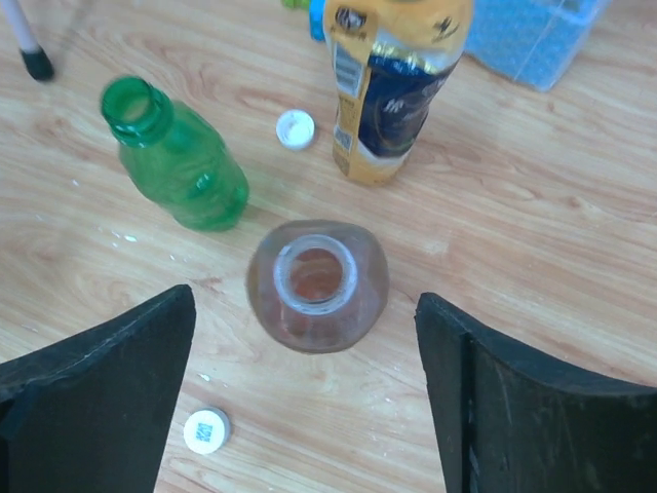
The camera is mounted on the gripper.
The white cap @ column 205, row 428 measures 35 mm across.
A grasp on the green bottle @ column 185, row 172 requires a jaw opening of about 54 mm.
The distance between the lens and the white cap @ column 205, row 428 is 316 mm.
